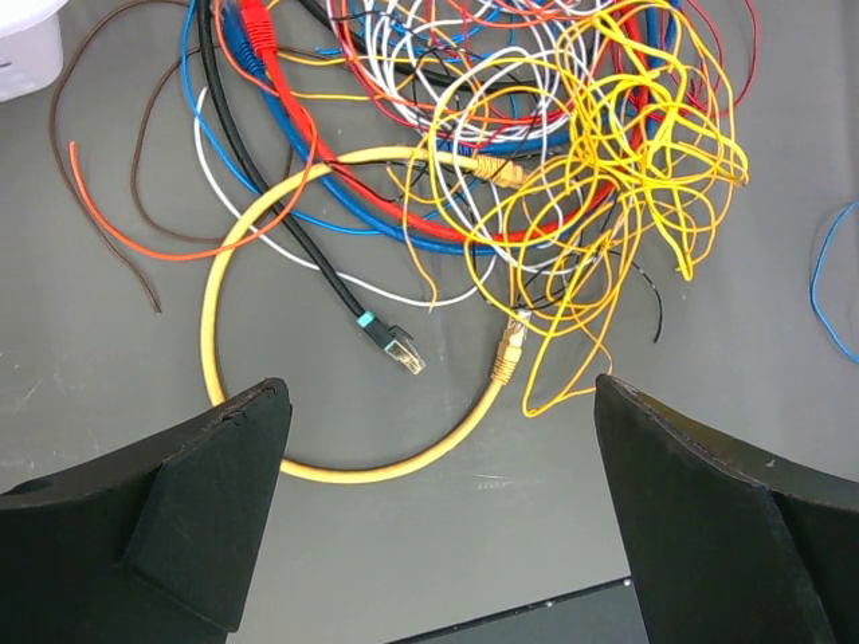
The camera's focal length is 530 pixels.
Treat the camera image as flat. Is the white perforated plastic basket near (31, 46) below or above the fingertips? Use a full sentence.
In the camera image, the white perforated plastic basket near (31, 46) is above the fingertips.
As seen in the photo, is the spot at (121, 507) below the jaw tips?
Yes.
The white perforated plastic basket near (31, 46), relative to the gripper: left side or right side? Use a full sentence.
To line up with the white perforated plastic basket near (31, 46), the gripper must shift left.
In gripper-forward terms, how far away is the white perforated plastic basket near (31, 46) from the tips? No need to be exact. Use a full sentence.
Counting only the direction the gripper points, the white perforated plastic basket near (31, 46) is ahead of the jaw tips by 0.13 m.
